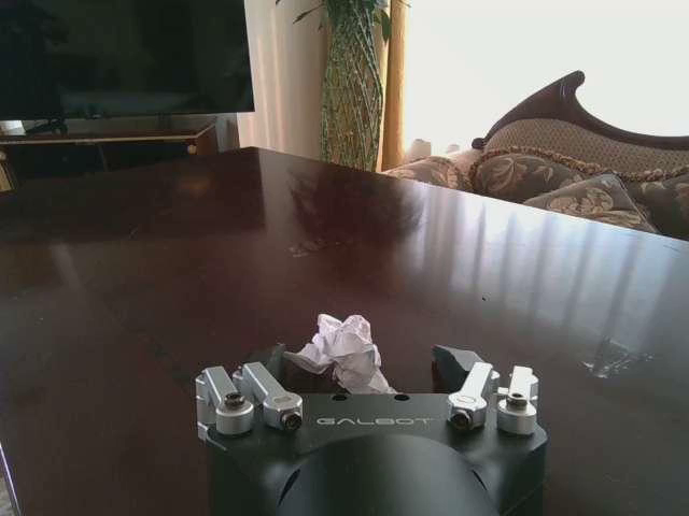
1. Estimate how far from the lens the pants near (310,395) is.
not in this picture
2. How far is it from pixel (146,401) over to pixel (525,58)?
approx. 2344 millimetres
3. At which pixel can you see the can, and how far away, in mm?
no can in this image
